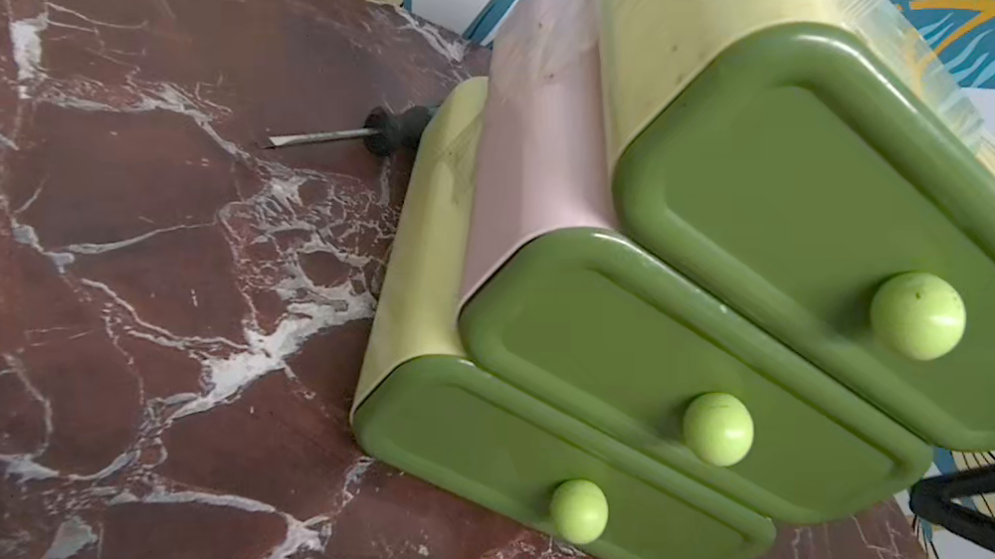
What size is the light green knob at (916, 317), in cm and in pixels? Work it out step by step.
Physical span ≈ 2.2 cm
Opposite edges: (899, 352), (937, 277)
Span in pixels = √((937 − 899)² + (352 − 277)²) = 84 px
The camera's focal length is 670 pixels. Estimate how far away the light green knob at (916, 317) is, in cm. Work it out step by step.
Depth = focal length × physical span / span in pixels = 670 × 2.2 / 84 = 17.5 cm
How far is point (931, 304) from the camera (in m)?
0.180
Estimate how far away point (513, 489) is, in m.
0.275
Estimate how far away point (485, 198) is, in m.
0.247
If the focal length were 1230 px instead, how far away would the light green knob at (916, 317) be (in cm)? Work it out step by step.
Depth = focal length × physical span / span in pixels = 1230 × 2.2 / 84 = 32.2 cm
